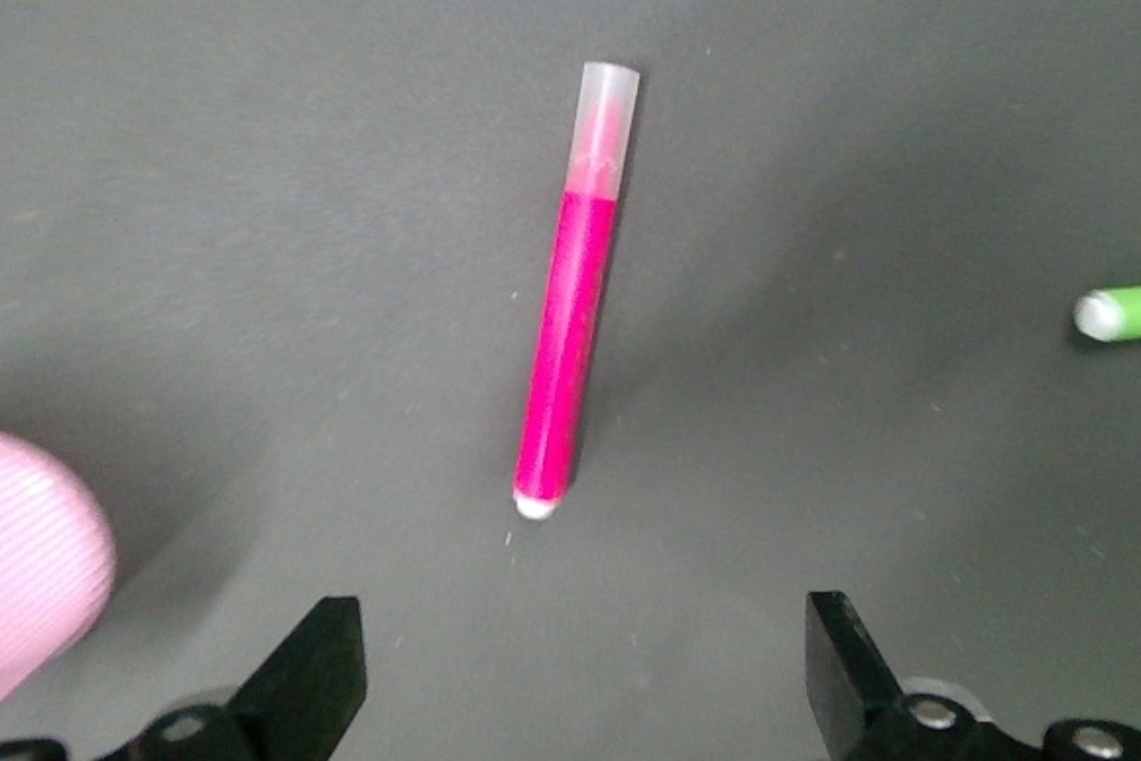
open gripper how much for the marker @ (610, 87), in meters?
0.015

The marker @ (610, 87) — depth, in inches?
8.5

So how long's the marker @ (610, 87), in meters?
0.138

